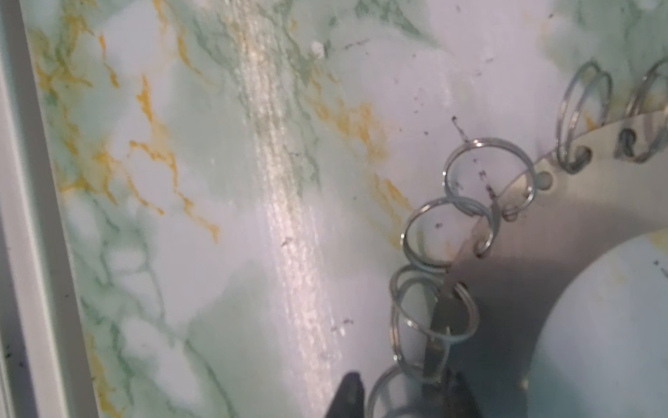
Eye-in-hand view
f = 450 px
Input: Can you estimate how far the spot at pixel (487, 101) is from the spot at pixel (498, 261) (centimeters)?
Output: Around 3.8 centimeters, point to point.
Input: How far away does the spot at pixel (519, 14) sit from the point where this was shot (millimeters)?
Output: Roughly 103 millimeters from the viewpoint.
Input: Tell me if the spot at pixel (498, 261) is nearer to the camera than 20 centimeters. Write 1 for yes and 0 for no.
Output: 1
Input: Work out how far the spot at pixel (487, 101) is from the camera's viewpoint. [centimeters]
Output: The camera is 10.7 centimeters from the spot at pixel (487, 101).
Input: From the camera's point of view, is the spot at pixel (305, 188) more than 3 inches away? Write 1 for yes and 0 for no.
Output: 1
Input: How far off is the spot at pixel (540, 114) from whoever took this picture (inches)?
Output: I'd say 4.1 inches.
